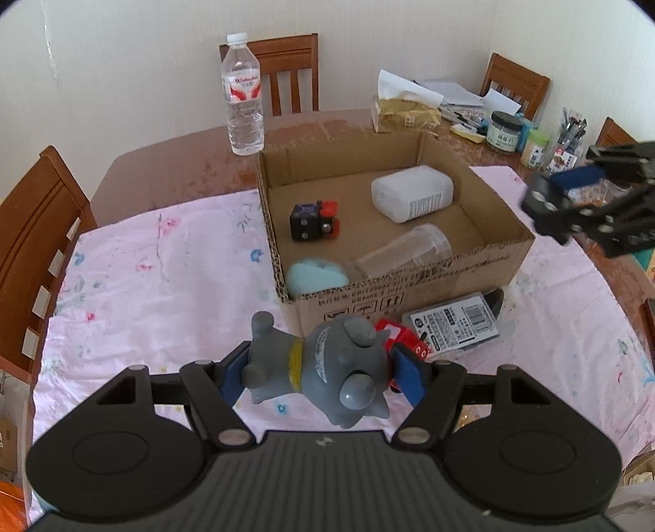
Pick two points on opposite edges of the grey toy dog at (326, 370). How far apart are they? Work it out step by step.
True size ≈ 6.4 cm
Edges: (244, 366), (390, 374)
Size in pixels = √((390 − 244)² + (374 − 366)²) = 146 px
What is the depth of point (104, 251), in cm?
35.1
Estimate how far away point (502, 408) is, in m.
0.066
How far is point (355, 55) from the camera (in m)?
1.068
